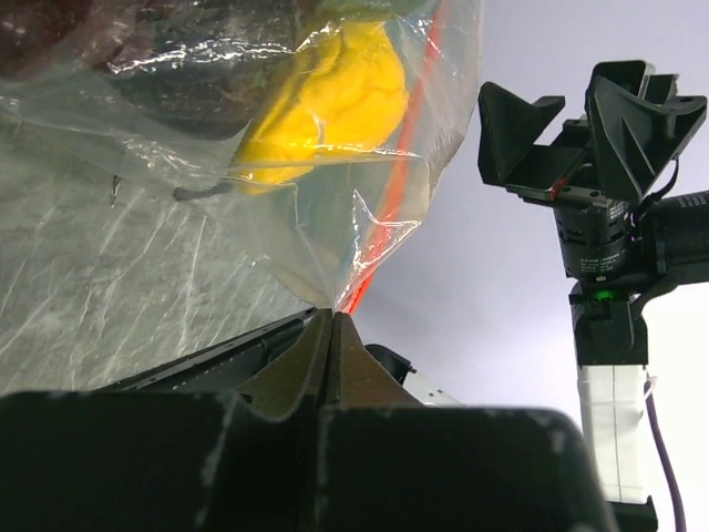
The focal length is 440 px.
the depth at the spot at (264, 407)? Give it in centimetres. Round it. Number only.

7

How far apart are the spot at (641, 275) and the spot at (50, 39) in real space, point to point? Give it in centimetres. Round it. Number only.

41

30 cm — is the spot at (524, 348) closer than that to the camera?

No.

